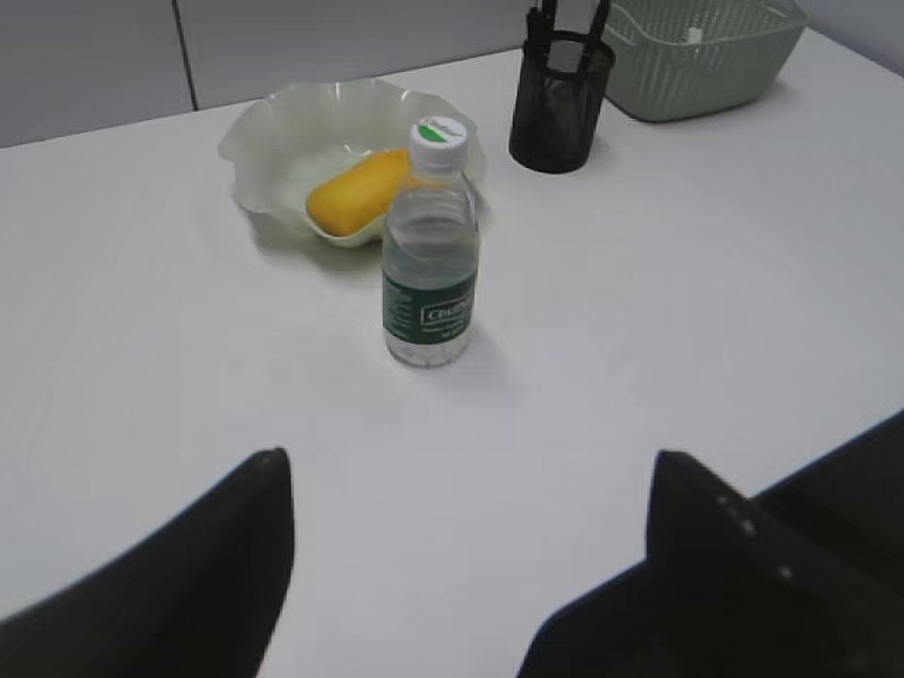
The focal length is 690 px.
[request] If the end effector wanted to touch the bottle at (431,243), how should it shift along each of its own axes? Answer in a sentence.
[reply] Measured from the fingertips in the end effector's frame, the bottle at (431,243) lies 1.6 cm to the left, 3.2 cm down and 28.3 cm forward.
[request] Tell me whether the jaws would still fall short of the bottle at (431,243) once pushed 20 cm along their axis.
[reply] Yes
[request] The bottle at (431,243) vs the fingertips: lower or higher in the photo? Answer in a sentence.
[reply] The bottle at (431,243) is higher in the photo.
